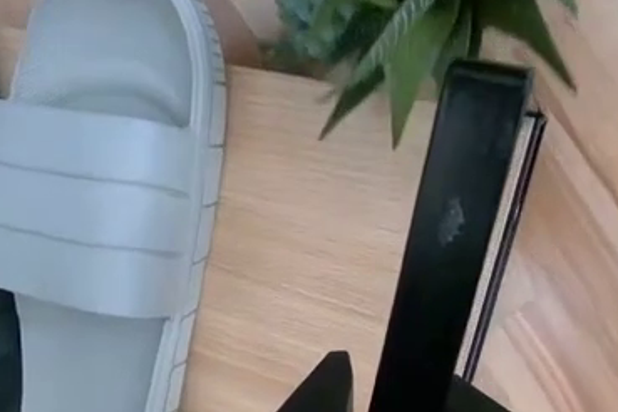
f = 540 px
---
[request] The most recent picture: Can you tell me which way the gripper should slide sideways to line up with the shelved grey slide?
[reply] Left
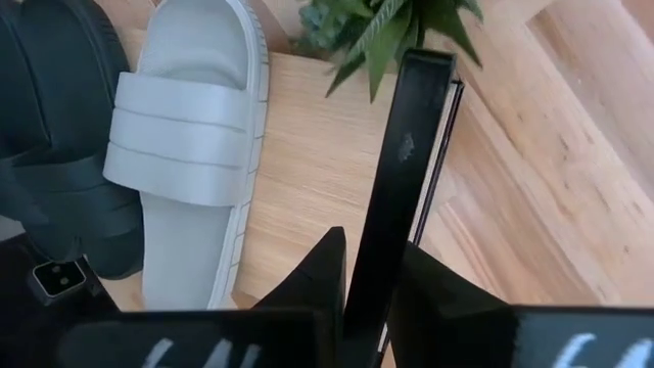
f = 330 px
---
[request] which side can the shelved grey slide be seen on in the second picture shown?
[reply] Left
